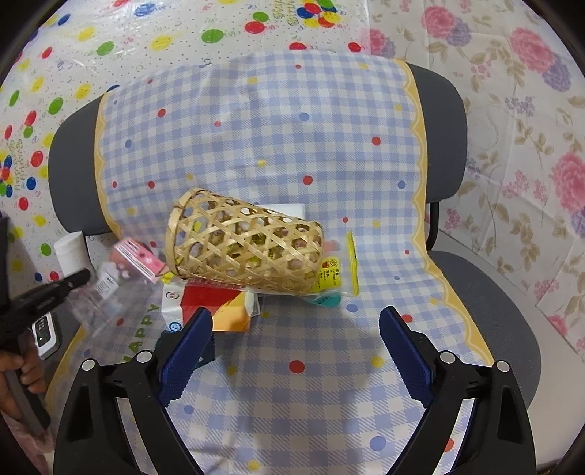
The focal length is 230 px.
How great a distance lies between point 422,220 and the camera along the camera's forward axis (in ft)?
1.19

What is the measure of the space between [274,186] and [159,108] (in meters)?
0.23

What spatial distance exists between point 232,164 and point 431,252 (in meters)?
0.38

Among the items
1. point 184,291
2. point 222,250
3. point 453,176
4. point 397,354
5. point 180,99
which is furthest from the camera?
point 453,176

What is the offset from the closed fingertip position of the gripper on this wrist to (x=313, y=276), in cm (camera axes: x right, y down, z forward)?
(1.4, -1.4, 5.7)

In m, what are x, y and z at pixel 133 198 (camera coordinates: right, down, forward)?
(-0.273, -0.085, 0.303)

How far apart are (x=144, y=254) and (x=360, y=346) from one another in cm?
36.5

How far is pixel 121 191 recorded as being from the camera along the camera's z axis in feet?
0.96

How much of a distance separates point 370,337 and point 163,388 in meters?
0.23

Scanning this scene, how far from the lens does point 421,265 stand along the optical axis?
33.6cm

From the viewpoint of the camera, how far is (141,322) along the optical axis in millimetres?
248

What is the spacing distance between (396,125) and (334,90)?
116mm

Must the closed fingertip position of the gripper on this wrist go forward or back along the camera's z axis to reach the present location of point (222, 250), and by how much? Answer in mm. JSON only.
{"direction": "forward", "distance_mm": 49}

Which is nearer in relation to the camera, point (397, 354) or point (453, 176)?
point (397, 354)

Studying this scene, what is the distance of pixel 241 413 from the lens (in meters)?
0.16

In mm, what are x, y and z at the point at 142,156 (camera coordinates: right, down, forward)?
(-241, -147, 277)

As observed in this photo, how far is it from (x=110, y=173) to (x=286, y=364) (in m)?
0.40

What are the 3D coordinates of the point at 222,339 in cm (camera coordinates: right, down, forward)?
(-8.0, 10.1, 22.8)

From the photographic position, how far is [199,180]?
307mm

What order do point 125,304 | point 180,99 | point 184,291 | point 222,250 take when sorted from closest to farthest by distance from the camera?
1. point 222,250
2. point 184,291
3. point 180,99
4. point 125,304

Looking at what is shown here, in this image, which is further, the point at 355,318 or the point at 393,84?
the point at 393,84

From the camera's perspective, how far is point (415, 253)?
36.3 centimetres

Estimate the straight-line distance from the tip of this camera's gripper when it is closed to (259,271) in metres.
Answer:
0.06

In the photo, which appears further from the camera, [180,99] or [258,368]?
[180,99]

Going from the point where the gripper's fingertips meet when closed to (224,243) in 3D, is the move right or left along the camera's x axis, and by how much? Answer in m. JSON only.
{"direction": "left", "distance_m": 0.058}

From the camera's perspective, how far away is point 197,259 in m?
0.18

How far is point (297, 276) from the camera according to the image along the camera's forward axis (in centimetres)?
18.3
